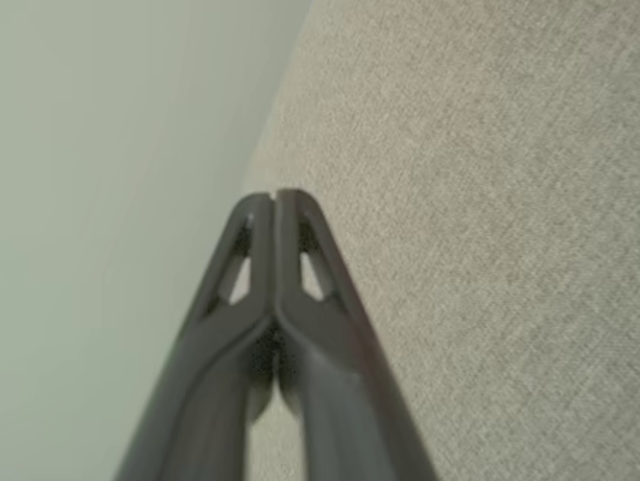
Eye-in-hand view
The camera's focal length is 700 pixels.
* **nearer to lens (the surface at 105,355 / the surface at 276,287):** The surface at 276,287
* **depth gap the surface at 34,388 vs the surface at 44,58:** 29 centimetres
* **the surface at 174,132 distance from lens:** 82 centimetres
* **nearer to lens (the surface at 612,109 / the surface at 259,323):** The surface at 259,323
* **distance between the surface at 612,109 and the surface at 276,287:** 13 centimetres
